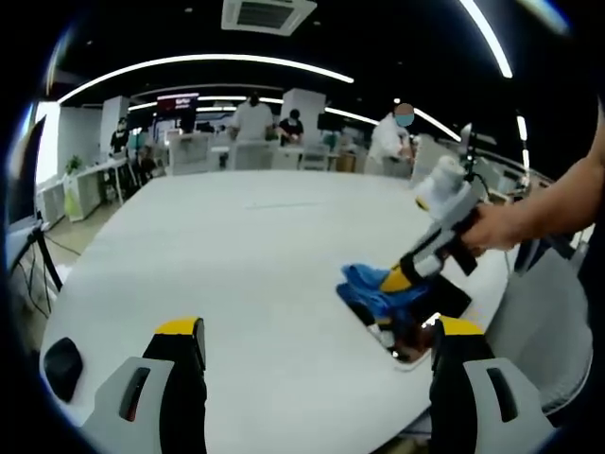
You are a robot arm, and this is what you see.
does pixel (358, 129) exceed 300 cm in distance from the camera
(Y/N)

Y

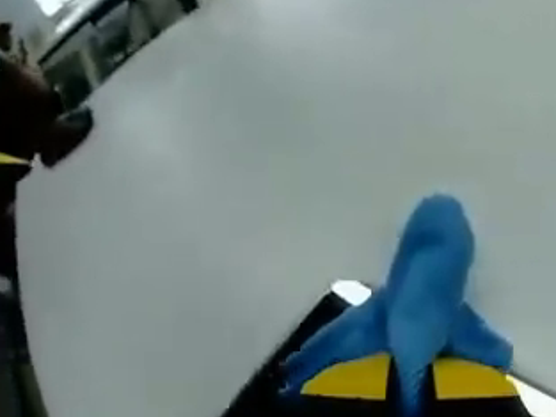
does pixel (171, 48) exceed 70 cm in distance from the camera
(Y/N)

N

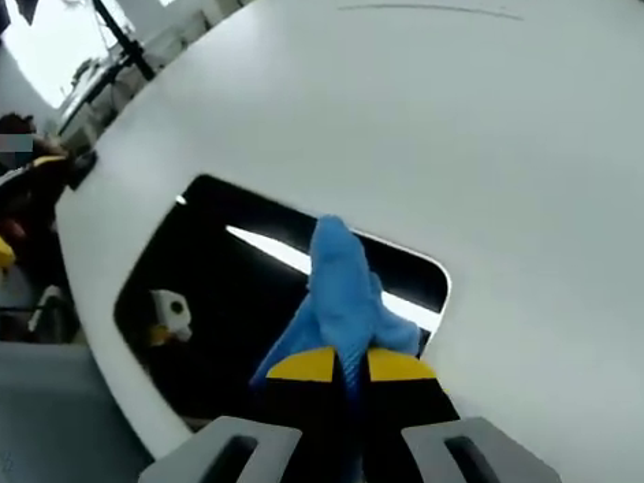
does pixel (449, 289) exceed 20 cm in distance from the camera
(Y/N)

N

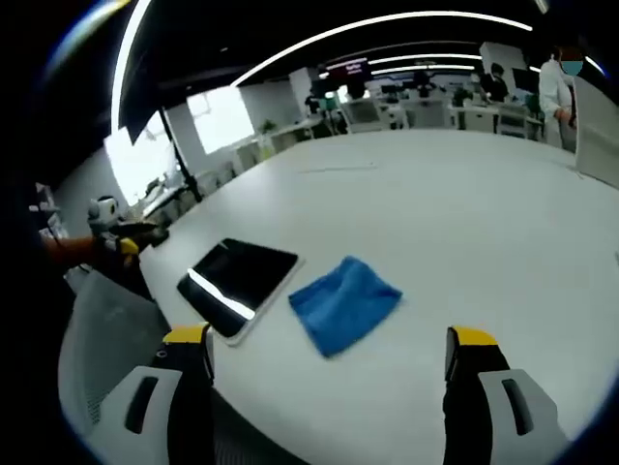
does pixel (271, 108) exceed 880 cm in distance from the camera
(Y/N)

N

